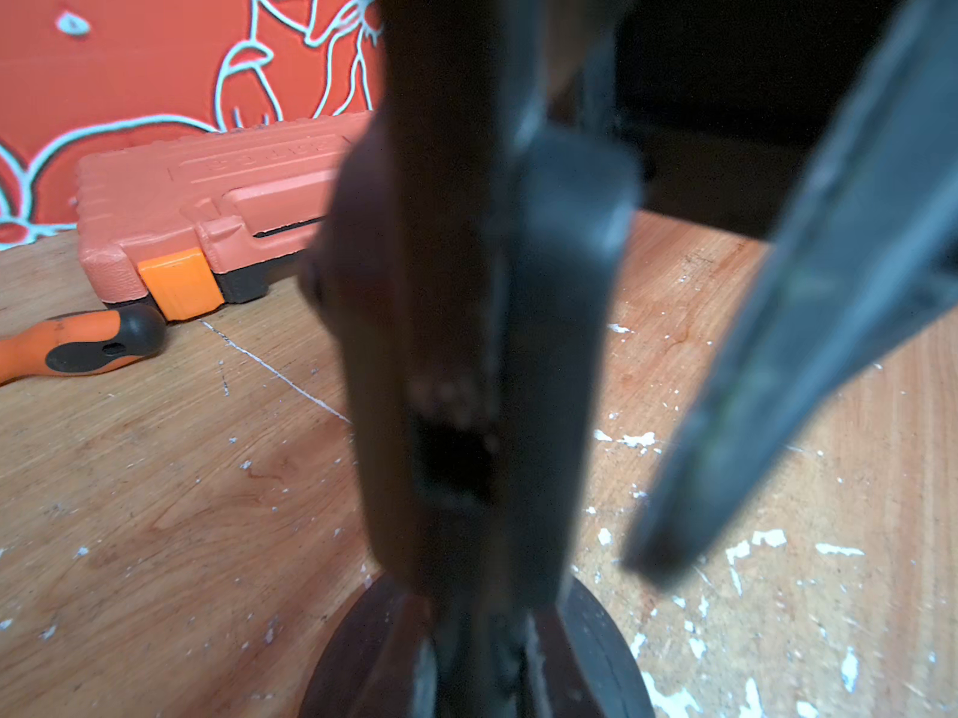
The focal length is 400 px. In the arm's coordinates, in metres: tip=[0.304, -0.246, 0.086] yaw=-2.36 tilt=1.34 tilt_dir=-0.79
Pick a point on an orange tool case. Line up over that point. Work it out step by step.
Orange tool case: pixel (197, 210)
Spot straight below the gripper: (477, 669)
Error right in the image ≈ -0.184 m
Error up in the image ≈ 0.218 m
Image right, in the arm's axes = (cos(yaw), sin(yaw)) = (cos(-2.36), sin(-2.36)) = (-0.710, -0.704)
Image up, in the arm's axes = (-sin(yaw), cos(yaw)) = (0.704, -0.710)
Move = error right * image right + error up * image up = -0.184 * (-0.710, -0.704) + 0.218 * (0.704, -0.710) = (0.284, -0.025) m
Target = tip + move = (0.304, -0.246) + (0.284, -0.025) = (0.588, -0.271) m
Length of the move = sqrt(0.284^2 + (-0.025)^2) = 0.285 m
Already lined up (within 0.02 m)? 0.285 >= 0.02, so no
